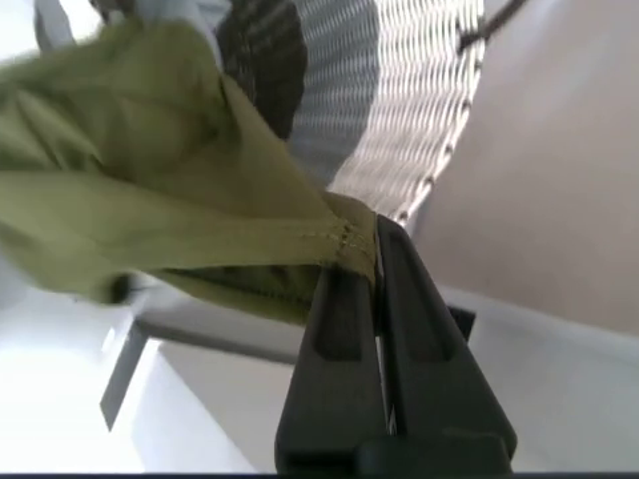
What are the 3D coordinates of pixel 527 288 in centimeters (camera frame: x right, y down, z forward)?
(41.4, 9.6, 83.7)

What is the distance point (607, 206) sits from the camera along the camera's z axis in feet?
2.543

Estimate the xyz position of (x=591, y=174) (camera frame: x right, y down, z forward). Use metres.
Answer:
(0.525, -0.125, 0.805)

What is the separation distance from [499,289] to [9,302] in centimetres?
85.0

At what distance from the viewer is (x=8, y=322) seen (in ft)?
1.975

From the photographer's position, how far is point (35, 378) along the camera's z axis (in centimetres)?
62.9

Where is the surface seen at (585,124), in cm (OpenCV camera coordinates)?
(53.2, -23.1, 83.7)

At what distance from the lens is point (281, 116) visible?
64.6cm

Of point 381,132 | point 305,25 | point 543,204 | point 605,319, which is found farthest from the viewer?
point 543,204

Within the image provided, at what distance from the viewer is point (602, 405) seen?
0.754m

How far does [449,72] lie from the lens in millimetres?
421

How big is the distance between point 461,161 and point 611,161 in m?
0.307

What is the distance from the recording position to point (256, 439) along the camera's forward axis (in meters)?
0.452

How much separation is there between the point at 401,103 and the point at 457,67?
0.076 m

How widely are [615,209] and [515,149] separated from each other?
241mm

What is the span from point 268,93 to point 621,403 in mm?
817

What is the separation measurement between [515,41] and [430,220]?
46.1cm

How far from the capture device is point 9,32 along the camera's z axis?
21.86 inches

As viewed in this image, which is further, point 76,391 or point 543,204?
point 543,204

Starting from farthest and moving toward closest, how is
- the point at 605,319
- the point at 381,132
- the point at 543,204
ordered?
the point at 543,204 → the point at 605,319 → the point at 381,132

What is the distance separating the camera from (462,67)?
0.409 metres

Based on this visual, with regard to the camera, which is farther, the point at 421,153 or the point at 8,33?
the point at 8,33

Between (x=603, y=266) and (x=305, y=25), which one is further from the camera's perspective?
(x=603, y=266)
